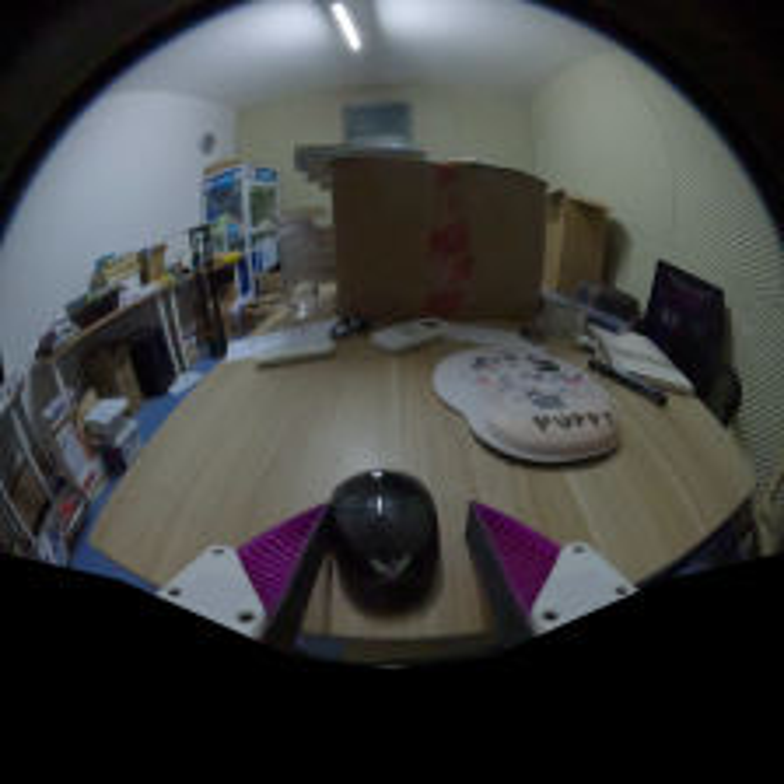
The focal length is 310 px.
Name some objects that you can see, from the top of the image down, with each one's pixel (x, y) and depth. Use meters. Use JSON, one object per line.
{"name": "cardboard box", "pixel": [575, 225], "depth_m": 1.666}
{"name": "cardboard box", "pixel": [414, 239], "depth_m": 0.488}
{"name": "clear plastic bottle", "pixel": [299, 253], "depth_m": 0.565}
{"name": "cardboard box", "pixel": [152, 264], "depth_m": 1.660}
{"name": "cardboard box", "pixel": [267, 281], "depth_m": 2.854}
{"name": "white remote control", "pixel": [404, 337], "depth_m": 0.455}
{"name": "white paper sheet", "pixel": [484, 337], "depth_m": 0.496}
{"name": "white remote control", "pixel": [302, 348], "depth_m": 0.442}
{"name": "white paper sheet", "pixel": [243, 348], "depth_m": 0.484}
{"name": "white paper sheet", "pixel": [187, 379], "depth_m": 1.930}
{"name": "black marker pen", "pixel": [638, 386], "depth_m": 0.335}

